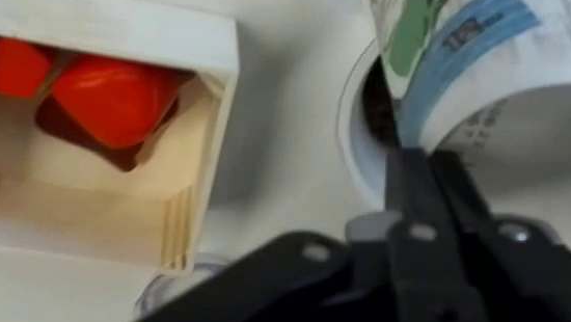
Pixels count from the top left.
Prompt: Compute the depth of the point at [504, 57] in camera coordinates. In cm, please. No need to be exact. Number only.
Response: 16

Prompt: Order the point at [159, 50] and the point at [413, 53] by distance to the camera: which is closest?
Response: point at [413, 53]

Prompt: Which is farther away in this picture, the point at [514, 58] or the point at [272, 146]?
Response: point at [272, 146]

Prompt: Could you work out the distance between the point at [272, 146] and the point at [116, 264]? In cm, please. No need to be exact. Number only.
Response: 11

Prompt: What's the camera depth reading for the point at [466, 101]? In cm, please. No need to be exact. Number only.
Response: 16

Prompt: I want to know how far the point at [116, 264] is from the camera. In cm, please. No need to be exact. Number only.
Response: 41

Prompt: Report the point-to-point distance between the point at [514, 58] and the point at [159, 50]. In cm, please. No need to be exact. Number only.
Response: 23

